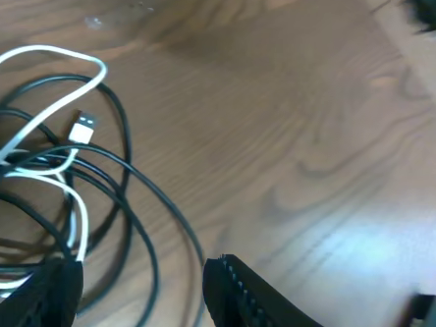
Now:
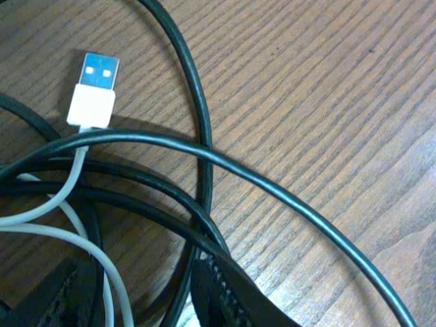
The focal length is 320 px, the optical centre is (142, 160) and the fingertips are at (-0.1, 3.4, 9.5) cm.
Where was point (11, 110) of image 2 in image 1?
[41, 129]
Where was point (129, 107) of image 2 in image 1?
[96, 140]
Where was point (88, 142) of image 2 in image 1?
[79, 147]
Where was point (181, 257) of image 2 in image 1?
[110, 211]
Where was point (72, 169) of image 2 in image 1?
[68, 157]
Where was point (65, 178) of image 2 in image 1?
[64, 161]
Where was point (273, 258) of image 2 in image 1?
[150, 224]
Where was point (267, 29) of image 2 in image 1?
[164, 123]
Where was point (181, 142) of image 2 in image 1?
[118, 160]
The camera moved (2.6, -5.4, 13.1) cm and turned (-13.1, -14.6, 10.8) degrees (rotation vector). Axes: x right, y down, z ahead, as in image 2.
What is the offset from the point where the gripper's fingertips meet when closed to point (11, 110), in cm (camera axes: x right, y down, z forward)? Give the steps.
In image 1: (41, 129)
Lens distortion: small
With the camera's turn undone = (41, 129) rotated by (13.1, 14.6, -10.8) degrees = (112, 68)
Parallax in x = 112 - 11 = 101 px
Pixels from centre = 112 - 142 = -30 px
Depth = (focal length × move right - pixels from centre × move ahead) / parallax = (320 × 2.6 - (-30) × 13.1) / 101 = (832 - (-393)) / 101 = 1225 / 101 = 12.1 cm
Right of the camera = (x - centre x) × depth / focal length = (11 - 142) × 12.1 / 320 = -5.0 cm
Down from the camera = (y - centre y) × depth / focal length = (110 - 160) × 12.1 / 320 = -1.9 cm
From the fingertips = (right, down, depth) - fingertips = (-5.0, -1.9, 12.1) - (-0.1, 3.4, 9.5) = (-4.9, -5.3, 2.6) cm
Is that point where the fingertips would close? no
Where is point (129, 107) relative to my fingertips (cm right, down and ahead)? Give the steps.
In image 1: (96, 140)
Lens distortion: small
With the camera's turn undone = (96, 140) rotated by (13.1, 14.6, -10.8) degrees = (168, 66)
Parallax in y = 66 - 107 = -41 px
Pixels from centre = 66 - 160 = -94 px
Depth = (focal length × move down - pixels from centre × move ahead) / parallax = (320 × (-5.4) - (-94) × 13.1) / (-41) = (-1728 - (-1231.4)) / (-41) = -496.6 / (-41) = 12.1 cm
Right of the camera = (x - centre x) × depth / focal length = (129 - 142) × 12.1 / 320 = -0.5 cm
Down from the camera = (y - centre y) × depth / focal length = (107 - 160) × 12.1 / 320 = -2.0 cm
From the fingertips = (right, down, depth) - fingertips = (-0.5, -2.0, 12.1) - (-0.1, 3.4, 9.5) = (-0.4, -5.4, 2.6) cm
Is that point where the fingertips would close? no
